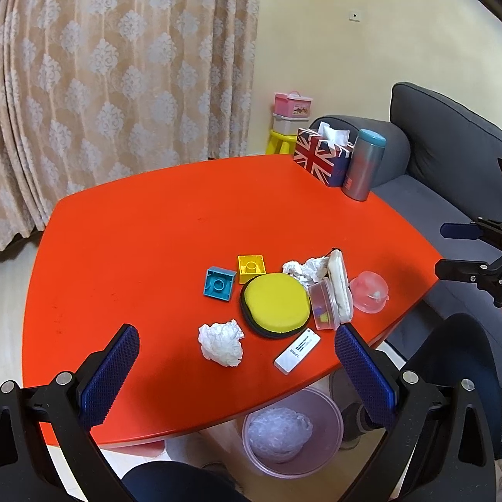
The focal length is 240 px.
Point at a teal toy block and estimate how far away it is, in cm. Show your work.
Pixel: (220, 279)
Endpoints: (205, 280), (232, 286)
Apparent span = sqrt((232 - 205)**2 + (286 - 280)**2) = 28 px
True span ~ 3.3 cm
Distance from the camera = focal length * true span / apparent span = 240 * 3.3 / 28 = 28.3 cm
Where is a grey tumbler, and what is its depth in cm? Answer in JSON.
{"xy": [368, 150], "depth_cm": 39.8}
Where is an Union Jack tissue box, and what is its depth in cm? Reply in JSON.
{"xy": [323, 159], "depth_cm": 49.2}
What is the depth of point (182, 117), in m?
1.087
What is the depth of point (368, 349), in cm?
8.2
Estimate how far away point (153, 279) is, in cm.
29.7
